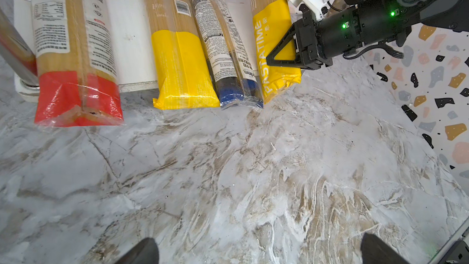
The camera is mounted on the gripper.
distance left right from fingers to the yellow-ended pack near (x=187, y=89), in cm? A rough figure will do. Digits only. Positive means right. -10
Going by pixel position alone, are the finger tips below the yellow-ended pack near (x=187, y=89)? yes
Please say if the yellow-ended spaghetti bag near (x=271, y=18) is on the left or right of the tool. right
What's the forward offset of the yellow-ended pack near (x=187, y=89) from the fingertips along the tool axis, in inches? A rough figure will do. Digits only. 9
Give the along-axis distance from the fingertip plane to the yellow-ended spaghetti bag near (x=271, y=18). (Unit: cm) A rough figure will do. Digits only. 35
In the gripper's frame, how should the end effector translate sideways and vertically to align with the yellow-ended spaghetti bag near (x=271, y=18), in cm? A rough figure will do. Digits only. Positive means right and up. (2, 10)
